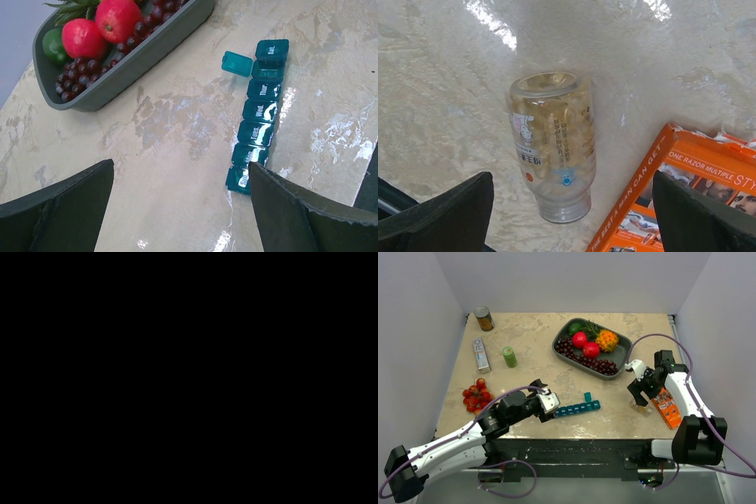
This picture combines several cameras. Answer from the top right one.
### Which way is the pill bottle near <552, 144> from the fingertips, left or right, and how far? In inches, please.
0.5 in left or so.

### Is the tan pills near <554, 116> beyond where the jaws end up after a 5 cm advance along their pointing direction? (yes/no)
no

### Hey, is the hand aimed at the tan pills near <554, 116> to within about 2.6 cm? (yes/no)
yes

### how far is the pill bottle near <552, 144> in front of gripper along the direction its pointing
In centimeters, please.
That'd be 2.5 cm.

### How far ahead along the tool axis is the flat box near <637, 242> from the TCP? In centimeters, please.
Close to 1.1 cm.

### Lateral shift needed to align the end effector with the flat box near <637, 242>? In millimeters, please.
About 51 mm right.

